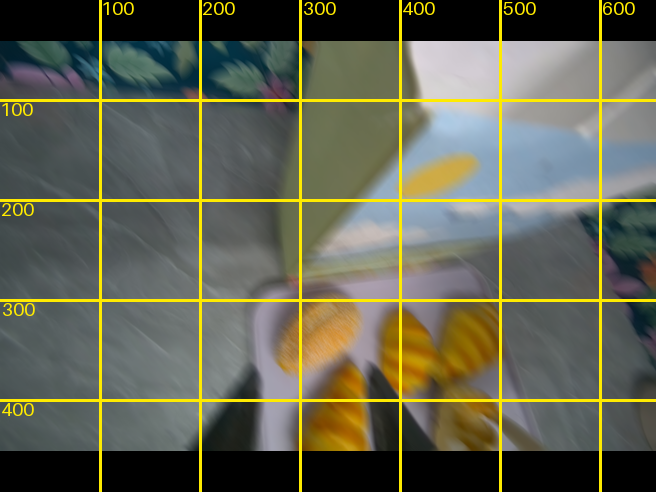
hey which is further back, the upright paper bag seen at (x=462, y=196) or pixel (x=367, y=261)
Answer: The more distant is pixel (x=367, y=261).
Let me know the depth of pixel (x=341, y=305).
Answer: 10.9 inches or so.
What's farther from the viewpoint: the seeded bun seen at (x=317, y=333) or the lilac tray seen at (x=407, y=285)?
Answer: That's the lilac tray.
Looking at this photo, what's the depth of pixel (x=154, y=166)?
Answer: I'd estimate 12.2 inches.
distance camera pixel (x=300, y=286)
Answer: Roughly 11.8 inches from the viewpoint.
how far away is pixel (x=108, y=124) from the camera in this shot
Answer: Pixel (x=108, y=124) sits about 12.2 inches away.
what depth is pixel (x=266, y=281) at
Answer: Maybe 11.9 inches.
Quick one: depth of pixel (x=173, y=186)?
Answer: The camera is 12.1 inches from pixel (x=173, y=186).
